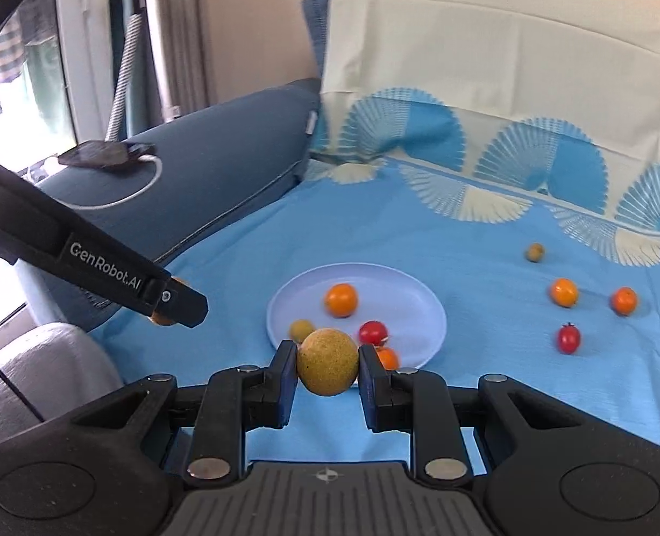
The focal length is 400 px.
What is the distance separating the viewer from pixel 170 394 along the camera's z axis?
0.280 feet

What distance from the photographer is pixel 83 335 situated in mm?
380

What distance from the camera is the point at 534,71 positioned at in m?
0.616

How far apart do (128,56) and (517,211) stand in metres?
0.912

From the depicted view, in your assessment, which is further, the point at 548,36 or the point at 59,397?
the point at 548,36

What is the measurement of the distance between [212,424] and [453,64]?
2.555 feet

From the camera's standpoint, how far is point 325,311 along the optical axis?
474 mm

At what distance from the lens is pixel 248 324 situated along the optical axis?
1.490ft

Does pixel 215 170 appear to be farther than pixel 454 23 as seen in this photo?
No

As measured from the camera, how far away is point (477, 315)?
1.544ft

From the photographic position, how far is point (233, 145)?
0.627 m

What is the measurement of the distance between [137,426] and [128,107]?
1069mm

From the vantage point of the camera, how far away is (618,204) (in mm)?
625

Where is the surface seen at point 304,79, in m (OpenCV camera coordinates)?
(-0.065, -0.486, 0.963)

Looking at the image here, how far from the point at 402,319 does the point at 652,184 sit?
59.0 centimetres

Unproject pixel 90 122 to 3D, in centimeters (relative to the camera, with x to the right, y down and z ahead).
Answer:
(-76.1, -45.8, 105.4)

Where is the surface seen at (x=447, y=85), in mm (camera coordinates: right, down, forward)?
(226, -349, 694)

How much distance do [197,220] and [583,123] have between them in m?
0.701

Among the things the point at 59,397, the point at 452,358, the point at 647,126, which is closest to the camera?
the point at 59,397

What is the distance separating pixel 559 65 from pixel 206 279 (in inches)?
27.97

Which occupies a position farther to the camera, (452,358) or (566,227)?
(566,227)

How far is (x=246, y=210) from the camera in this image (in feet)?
2.201

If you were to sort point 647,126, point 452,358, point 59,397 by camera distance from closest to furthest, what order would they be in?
1. point 59,397
2. point 452,358
3. point 647,126
